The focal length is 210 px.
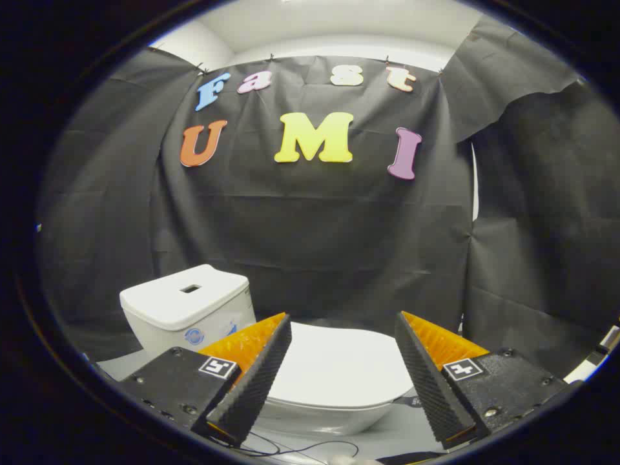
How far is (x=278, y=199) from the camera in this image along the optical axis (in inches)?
40.48

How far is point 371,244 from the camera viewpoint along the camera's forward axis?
1.018 metres

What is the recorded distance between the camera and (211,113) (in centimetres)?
98.6

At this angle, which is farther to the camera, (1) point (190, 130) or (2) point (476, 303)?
(1) point (190, 130)

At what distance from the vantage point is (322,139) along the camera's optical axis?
3.113ft

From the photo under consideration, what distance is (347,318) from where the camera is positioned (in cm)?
111.9

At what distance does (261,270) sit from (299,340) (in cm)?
62.8

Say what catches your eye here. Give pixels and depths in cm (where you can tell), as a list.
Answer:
- bowl (323, 416)
- white tank (185, 307): 34.9 cm
- thin dark cable (310, 447)

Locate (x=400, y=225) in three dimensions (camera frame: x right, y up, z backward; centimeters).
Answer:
(45.2, 4.5, -98.2)

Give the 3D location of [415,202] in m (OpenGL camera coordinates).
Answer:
(0.529, 0.180, -0.949)

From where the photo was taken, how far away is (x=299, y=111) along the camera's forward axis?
0.940 metres

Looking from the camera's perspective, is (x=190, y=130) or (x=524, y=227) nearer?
(x=524, y=227)

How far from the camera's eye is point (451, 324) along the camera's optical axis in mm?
903

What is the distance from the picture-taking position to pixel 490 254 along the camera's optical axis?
729 mm

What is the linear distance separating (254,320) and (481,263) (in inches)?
42.14

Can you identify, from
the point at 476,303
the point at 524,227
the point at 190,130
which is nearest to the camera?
the point at 524,227

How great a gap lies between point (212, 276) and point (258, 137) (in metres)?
0.828

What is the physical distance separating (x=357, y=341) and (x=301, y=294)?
2.026 feet
